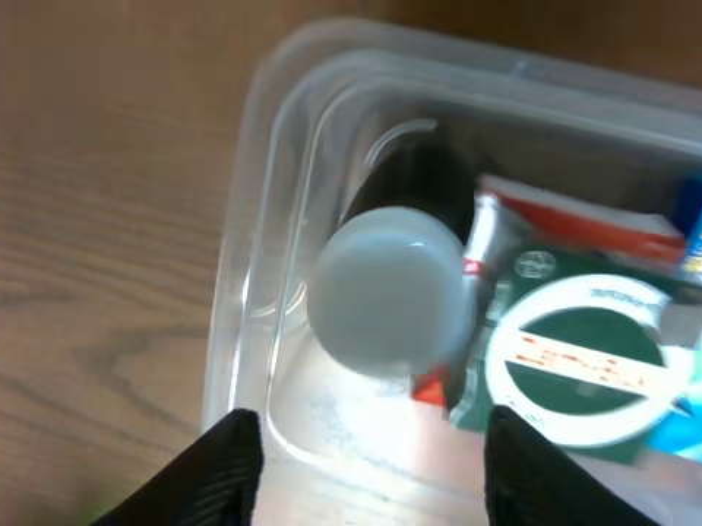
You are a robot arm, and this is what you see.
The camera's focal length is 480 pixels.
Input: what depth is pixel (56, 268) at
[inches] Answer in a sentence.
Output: Relative to the camera, pixel (56, 268) sits at a depth of 8.7 in.
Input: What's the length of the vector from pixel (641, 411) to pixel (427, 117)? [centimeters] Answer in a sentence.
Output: Going straight from pixel (641, 411) to pixel (427, 117) covers 12.1 cm.
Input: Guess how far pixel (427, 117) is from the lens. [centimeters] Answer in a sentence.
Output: In camera coordinates, pixel (427, 117) has a depth of 17.9 cm.
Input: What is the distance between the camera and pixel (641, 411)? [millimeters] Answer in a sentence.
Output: Looking through the camera, pixel (641, 411) is about 135 mm away.
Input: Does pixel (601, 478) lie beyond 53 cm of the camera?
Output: no
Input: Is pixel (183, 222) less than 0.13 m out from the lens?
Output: no
